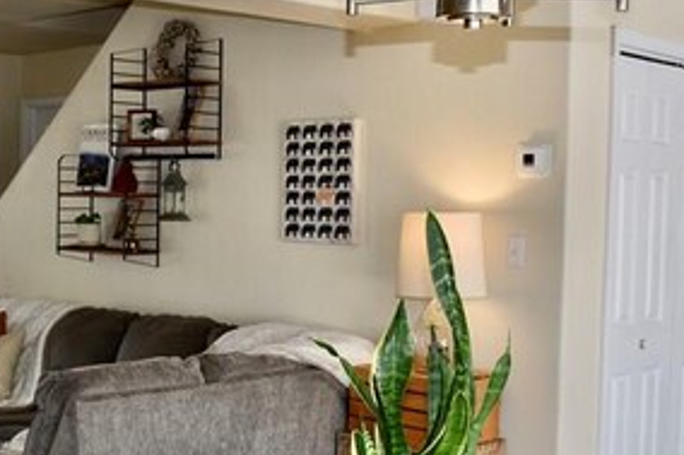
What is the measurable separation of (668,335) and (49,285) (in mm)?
3406

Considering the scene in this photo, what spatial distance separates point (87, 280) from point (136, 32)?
4.33 feet

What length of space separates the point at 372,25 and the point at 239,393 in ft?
5.29

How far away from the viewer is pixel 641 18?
456cm

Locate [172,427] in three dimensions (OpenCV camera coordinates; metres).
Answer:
(-0.53, 0.62, 3.76)

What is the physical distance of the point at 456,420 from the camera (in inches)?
68.4

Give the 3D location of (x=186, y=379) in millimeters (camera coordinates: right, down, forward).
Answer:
(-492, 480, 3851)

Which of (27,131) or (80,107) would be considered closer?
(80,107)

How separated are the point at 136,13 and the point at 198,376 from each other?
2821 millimetres

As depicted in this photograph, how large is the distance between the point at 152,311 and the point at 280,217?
1051mm

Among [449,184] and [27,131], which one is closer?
[449,184]

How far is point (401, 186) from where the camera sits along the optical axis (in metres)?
4.86

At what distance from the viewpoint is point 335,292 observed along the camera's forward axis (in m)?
5.15

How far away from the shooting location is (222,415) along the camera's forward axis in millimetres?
3911

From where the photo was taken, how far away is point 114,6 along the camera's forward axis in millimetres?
6400

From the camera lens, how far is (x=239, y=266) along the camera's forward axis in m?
5.62

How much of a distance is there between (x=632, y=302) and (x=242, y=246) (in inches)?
72.1

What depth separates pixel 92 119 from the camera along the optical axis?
6434 mm

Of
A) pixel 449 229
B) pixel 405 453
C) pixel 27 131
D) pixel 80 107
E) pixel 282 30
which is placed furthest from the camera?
pixel 27 131

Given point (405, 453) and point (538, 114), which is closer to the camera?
point (405, 453)

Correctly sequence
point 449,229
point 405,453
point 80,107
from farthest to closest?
point 80,107
point 449,229
point 405,453

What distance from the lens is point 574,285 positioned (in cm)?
433

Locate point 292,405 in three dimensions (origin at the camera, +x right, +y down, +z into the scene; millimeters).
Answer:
(-168, 606, 4149)
